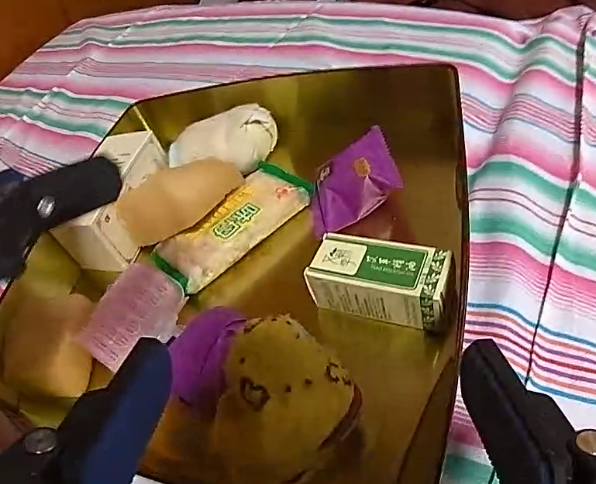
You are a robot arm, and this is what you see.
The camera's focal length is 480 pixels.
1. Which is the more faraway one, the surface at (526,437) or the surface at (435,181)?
the surface at (435,181)
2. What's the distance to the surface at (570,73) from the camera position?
approximately 33.1 cm
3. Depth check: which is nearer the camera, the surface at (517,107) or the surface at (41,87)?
the surface at (517,107)
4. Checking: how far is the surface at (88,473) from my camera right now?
approximately 7.2 cm
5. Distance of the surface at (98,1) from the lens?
approximately 99.0 cm
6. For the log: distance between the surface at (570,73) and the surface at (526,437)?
approximately 36.0 cm
